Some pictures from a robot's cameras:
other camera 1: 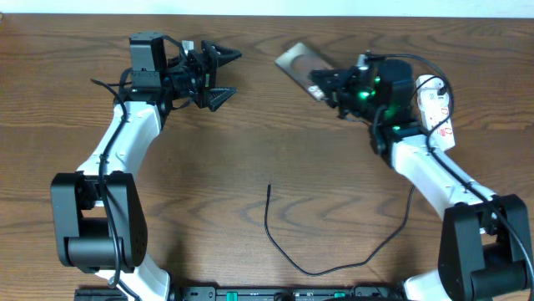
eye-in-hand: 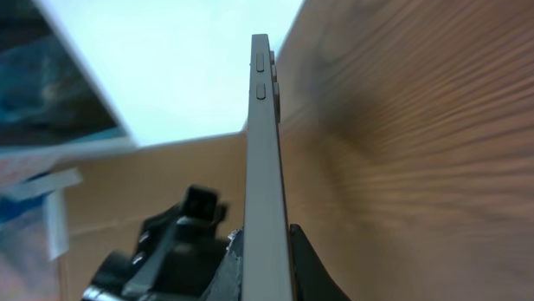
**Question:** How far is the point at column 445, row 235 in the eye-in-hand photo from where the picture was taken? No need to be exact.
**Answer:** 26 cm

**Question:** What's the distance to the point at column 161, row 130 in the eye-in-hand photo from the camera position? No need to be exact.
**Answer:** 83 cm

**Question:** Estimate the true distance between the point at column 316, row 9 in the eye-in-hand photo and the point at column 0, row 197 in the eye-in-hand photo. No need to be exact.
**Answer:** 95 cm

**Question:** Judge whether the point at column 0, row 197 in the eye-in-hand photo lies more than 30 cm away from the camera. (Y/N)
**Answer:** Y

